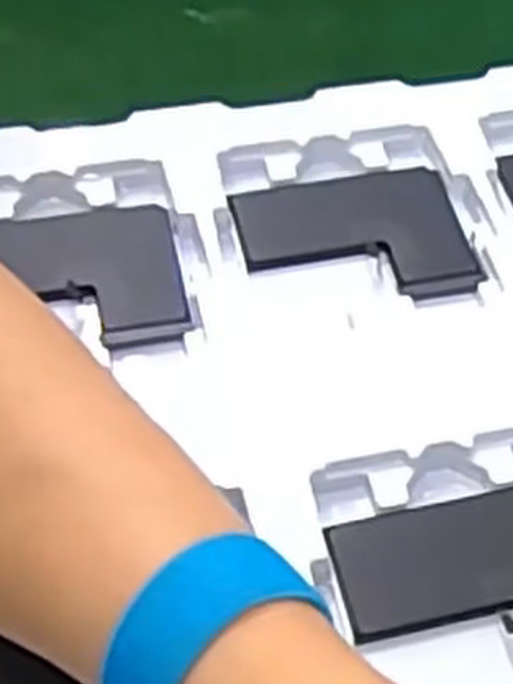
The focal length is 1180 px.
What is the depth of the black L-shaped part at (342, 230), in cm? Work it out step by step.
Edge pixels: (244, 259), (463, 228)
True size ≈ 7.8 cm
Size in pixels = √((463 − 244)² + (259 − 228)²) = 221 px
Distance from the camera = focal length × true size / size in pixels = 1180 × 7.8 / 221 = 41.6 cm
